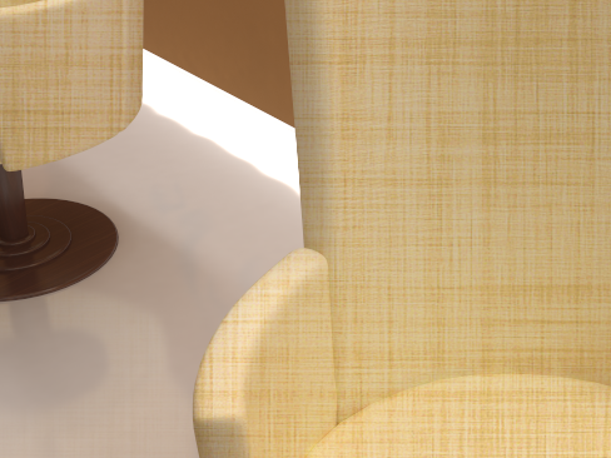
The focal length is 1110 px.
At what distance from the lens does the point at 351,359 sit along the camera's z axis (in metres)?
1.33

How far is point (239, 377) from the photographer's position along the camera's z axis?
3.51 ft

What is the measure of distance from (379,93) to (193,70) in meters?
2.16

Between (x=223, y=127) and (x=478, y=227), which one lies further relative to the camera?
(x=223, y=127)

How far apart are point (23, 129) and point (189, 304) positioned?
1.72 feet

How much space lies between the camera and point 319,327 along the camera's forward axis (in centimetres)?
127

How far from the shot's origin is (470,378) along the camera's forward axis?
1.40 m

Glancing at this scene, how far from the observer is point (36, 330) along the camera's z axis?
234 centimetres

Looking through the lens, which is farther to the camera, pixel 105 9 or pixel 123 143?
pixel 123 143

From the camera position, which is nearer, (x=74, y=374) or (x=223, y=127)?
(x=74, y=374)

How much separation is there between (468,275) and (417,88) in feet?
0.82

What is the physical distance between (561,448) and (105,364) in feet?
3.88

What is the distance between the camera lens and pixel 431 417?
4.37 feet

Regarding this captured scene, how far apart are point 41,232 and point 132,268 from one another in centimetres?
26

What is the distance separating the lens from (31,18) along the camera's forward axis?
6.80ft

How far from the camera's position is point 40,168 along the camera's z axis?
303 centimetres

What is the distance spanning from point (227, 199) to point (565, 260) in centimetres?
159

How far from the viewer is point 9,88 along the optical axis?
212 centimetres

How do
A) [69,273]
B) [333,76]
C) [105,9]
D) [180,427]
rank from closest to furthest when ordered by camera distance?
1. [333,76]
2. [180,427]
3. [105,9]
4. [69,273]

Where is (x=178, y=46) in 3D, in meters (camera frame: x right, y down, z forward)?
(-0.38, -0.54, 3.36)

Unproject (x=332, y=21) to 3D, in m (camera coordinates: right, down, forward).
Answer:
(0.03, -0.22, 1.17)

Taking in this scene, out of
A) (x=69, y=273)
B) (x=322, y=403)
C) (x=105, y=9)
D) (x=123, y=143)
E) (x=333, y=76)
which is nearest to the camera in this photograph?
(x=333, y=76)

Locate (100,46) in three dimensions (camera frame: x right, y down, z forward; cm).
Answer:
(-40, -36, 221)
